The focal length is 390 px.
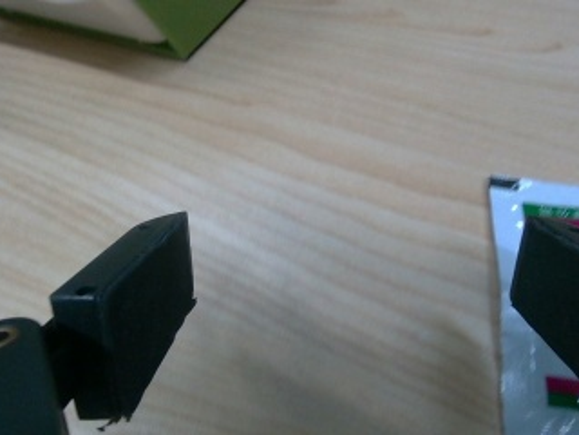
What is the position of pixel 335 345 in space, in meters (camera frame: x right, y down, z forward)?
(0.013, 0.036, 0.111)

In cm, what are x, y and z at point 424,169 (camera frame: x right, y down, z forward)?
(5.1, -1.8, 14.5)

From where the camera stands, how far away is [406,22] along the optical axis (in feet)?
0.662

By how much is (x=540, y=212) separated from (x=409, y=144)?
0.053 m

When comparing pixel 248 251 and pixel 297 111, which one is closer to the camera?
pixel 248 251

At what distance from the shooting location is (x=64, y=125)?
17.4cm

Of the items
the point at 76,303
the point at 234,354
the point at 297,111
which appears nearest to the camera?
the point at 76,303

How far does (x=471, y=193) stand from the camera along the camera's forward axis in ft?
0.450

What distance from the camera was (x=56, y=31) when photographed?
0.218 metres

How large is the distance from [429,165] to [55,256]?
0.447 ft

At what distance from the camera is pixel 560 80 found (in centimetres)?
16.8

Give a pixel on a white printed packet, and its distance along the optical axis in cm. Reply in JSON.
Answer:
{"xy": [509, 348], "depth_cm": 10.6}

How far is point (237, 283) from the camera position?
0.410 ft

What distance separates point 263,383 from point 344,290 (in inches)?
1.40

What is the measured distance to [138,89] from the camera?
0.605 ft

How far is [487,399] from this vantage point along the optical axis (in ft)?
0.328

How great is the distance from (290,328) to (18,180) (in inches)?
4.82

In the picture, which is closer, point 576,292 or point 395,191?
point 576,292
